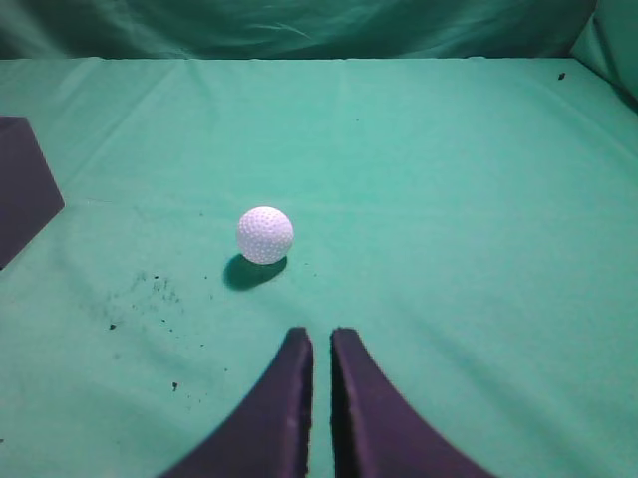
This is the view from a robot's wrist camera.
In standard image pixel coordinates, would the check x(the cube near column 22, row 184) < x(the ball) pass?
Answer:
Yes
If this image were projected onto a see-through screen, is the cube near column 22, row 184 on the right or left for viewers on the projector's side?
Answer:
Left
